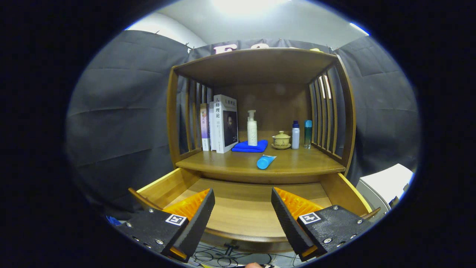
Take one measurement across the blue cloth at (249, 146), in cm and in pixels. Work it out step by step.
True size ≈ 14.5 cm
Opposite edges: (233, 147), (266, 145)
Size in pixels = √((266 - 233)² + (147 - 145)²) = 33 px
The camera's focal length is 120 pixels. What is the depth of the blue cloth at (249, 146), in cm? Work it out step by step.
Depth = focal length × true size / size in pixels = 120 × 14.5 / 33 = 52.7 cm
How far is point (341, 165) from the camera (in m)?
0.251
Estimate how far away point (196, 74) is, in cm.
39.2
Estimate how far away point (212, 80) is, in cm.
49.2
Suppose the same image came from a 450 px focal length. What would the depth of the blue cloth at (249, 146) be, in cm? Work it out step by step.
Depth = focal length × true size / size in pixels = 450 × 14.5 / 33 = 197.7 cm
